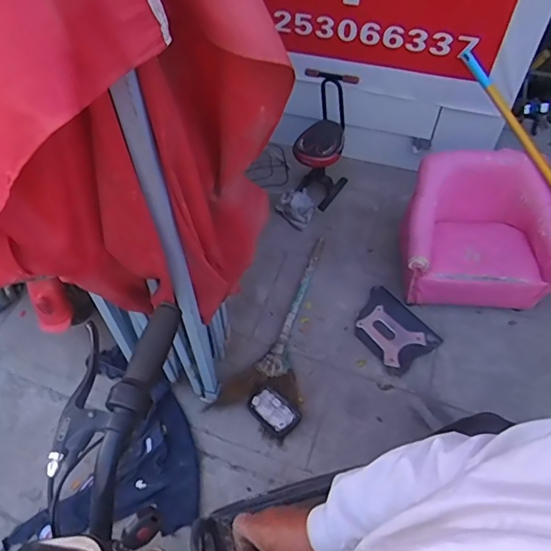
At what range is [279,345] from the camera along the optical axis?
1.627 meters

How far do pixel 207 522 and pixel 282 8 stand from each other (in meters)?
1.704

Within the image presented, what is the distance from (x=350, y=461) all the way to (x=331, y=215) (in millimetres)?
948

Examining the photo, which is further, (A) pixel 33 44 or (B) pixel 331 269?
(B) pixel 331 269

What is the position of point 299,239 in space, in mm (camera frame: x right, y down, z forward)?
(94, -147, 1902)

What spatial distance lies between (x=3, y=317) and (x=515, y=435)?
1784mm

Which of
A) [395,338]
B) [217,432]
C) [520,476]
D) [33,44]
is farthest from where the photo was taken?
[395,338]

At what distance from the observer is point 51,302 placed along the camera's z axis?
55.70 inches

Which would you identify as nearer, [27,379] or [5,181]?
[5,181]

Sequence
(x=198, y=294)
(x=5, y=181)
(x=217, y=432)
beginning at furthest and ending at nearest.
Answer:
(x=217, y=432), (x=198, y=294), (x=5, y=181)

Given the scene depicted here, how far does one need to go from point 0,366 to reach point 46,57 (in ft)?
5.003

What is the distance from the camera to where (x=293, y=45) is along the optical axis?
5.967 feet

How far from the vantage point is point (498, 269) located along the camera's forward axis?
161.3 centimetres

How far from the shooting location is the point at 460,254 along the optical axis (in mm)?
1632

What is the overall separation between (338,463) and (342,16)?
149.9cm

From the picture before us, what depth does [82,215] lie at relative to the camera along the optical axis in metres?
0.722

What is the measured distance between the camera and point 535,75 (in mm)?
2192

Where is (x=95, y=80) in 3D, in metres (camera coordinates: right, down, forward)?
(-0.175, -0.190, 0.441)

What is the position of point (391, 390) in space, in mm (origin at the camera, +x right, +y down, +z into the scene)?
(369, 368, 1566)

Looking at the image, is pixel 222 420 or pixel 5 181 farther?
pixel 222 420

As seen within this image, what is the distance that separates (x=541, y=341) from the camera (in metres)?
1.691

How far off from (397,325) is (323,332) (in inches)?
10.30

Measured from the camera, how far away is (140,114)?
62.4 centimetres
